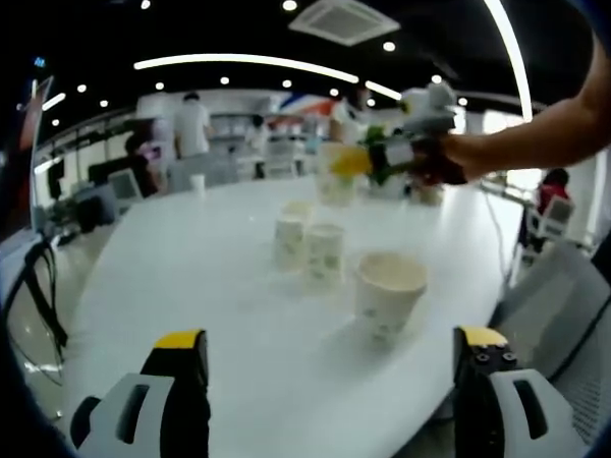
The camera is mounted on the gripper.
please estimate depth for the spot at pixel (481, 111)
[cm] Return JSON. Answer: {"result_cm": 341.0}
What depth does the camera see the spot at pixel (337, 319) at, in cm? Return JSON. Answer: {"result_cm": 25.8}
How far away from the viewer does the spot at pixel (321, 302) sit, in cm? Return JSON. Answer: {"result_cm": 28.9}
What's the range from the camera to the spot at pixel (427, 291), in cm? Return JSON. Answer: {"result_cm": 29.8}
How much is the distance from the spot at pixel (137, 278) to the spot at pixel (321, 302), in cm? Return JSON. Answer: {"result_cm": 34.4}
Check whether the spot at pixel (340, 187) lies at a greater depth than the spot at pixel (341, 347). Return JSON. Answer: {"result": true}
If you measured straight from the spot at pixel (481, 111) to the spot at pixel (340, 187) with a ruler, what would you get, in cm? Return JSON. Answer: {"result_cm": 597.2}
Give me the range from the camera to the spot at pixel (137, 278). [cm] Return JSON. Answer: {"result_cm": 31.4}
